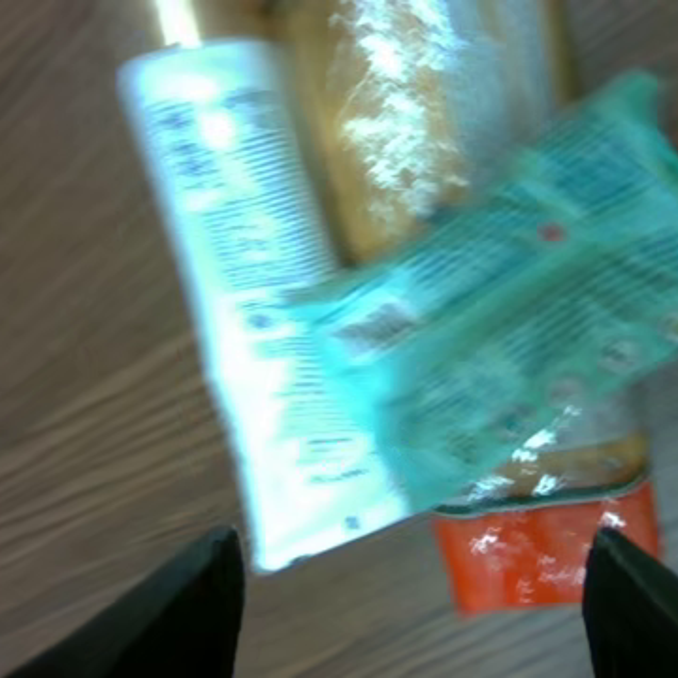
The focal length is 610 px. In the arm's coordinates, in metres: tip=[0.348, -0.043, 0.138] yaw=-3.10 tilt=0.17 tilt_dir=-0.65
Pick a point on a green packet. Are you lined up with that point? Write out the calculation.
Green packet: pixel (484, 332)
Going straight down, the gripper lands at: (451, 358)
Gap right in the picture ≈ 0.009 m
Gap up in the picture ≈ 0.009 m
Picture right, in the arm's axes = (cos(yaw), sin(yaw)) = (cos(-3.10), sin(-3.10)) = (-0.999, -0.042)
Picture up, in the arm's axes = (-sin(yaw), cos(yaw)) = (0.042, -0.999)
Move = gap right × picture right + gap up × picture up = 0.009 × (-0.999, -0.042) + 0.009 × (0.042, -0.999) = (-0.009, -0.009) m
New position = tip + move = (0.348, -0.043) + (-0.009, -0.009) = (0.339, -0.052) m
Length of the move = √((-0.009)² + (-0.009)²) = 0.013 m
Lined up (within 0.02 m)? 0.013 < 0.02, so yes
